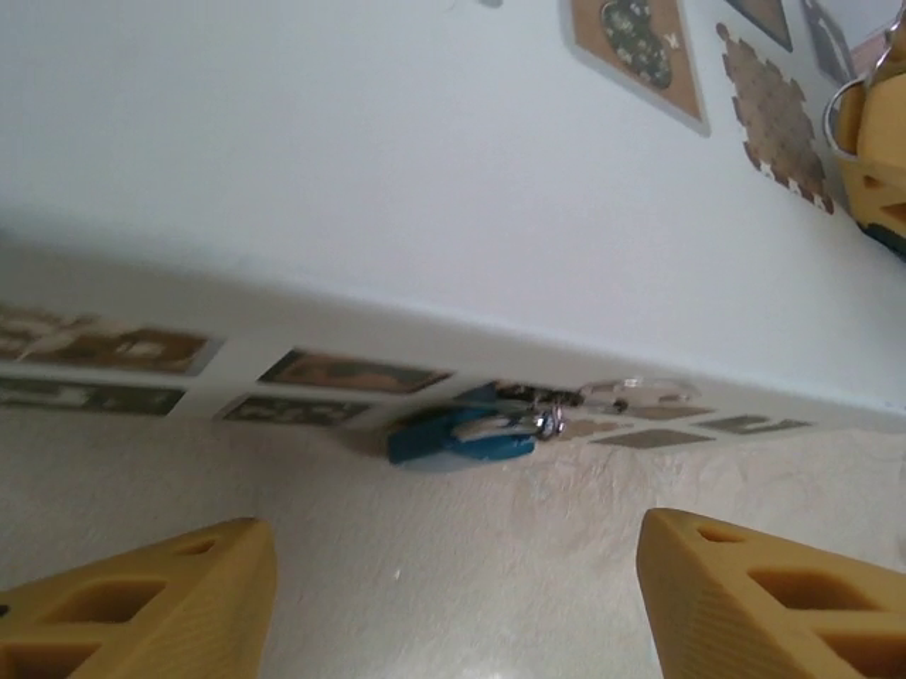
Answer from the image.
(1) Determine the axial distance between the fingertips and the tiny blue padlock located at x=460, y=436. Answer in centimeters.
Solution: 2.3
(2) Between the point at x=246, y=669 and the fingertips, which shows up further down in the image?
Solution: the point at x=246, y=669
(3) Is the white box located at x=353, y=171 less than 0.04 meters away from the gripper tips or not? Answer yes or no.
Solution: no
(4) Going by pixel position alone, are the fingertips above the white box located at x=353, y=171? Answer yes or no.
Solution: no
